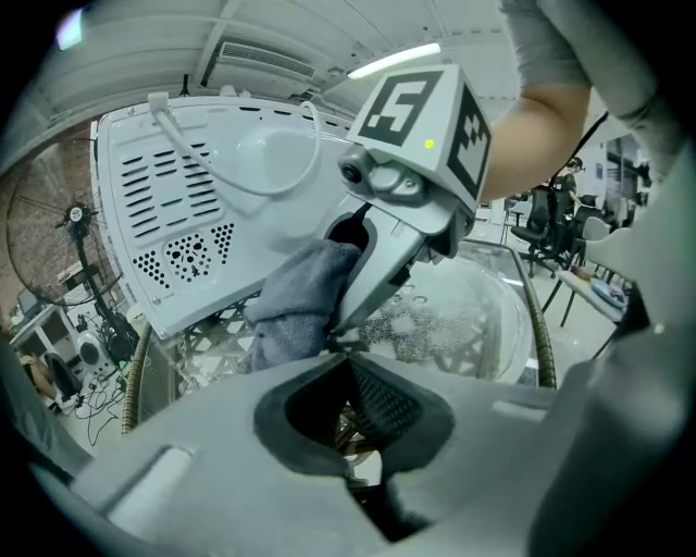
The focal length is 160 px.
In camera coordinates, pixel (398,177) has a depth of 11cm.
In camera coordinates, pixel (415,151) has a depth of 8cm.
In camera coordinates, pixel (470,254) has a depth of 29cm.
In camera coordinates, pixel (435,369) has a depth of 11cm.
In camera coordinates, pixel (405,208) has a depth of 11cm.
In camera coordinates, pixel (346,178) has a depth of 13cm.
